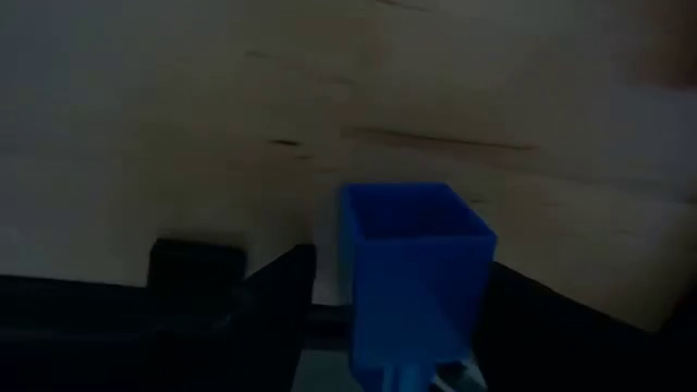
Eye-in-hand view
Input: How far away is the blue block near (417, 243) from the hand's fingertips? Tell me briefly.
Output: The separation between the fingertips and the blue block near (417, 243) measures 0.035 meters.
